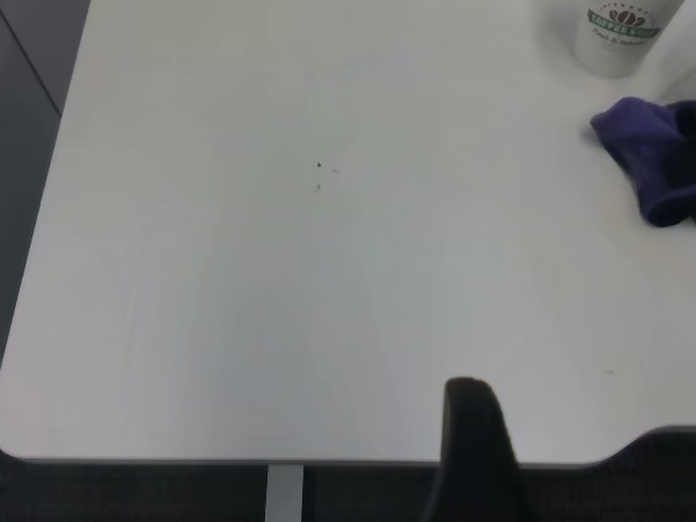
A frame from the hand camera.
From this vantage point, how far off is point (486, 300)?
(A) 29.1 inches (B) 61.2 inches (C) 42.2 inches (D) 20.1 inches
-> (D)
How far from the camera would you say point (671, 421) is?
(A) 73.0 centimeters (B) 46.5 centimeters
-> (B)
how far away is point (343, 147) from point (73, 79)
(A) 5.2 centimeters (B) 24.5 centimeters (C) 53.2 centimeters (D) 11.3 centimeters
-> (B)
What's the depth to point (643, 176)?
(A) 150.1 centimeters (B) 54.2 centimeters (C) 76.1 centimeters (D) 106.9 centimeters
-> (B)
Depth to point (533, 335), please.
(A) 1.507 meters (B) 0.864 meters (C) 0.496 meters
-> (C)
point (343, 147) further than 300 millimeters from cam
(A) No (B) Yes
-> (B)
